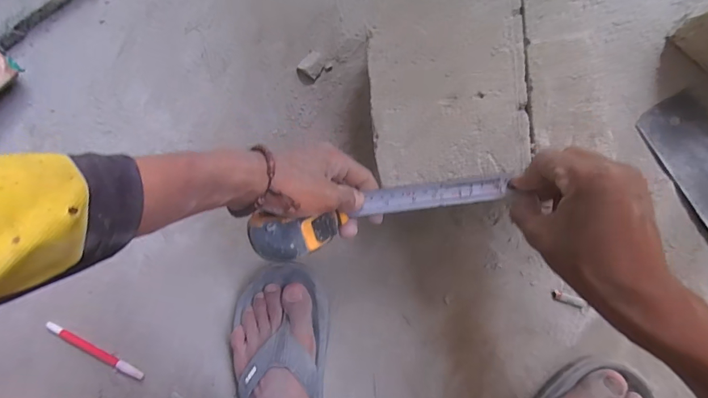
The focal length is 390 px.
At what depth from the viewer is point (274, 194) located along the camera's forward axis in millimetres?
288

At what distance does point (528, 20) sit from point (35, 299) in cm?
65.1

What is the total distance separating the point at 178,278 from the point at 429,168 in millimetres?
349

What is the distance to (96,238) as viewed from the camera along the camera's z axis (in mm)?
213

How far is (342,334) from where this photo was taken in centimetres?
46.0

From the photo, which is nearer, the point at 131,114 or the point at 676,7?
the point at 676,7

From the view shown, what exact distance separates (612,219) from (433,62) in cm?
19.7

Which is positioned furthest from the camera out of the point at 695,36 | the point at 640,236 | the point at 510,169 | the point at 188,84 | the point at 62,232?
the point at 188,84

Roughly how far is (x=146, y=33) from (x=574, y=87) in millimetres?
503

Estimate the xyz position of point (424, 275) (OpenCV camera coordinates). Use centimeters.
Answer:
(8.1, 8.8, 45.3)

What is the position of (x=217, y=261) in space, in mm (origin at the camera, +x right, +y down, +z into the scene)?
(-172, 78, 497)

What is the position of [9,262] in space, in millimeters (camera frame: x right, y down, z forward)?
(-152, 28, 174)

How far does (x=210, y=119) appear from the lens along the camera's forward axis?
0.489 meters

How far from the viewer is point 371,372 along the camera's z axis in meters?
0.459

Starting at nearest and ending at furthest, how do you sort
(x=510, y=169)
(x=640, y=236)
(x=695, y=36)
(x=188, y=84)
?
(x=640, y=236), (x=510, y=169), (x=695, y=36), (x=188, y=84)

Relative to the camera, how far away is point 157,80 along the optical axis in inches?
19.74

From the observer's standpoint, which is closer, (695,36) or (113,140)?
(695,36)

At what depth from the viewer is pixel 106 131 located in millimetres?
510

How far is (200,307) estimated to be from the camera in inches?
19.56

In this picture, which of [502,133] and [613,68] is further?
[613,68]

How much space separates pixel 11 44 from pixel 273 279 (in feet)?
1.574

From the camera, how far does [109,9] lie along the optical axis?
20.35 inches

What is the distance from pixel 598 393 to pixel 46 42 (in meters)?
0.791
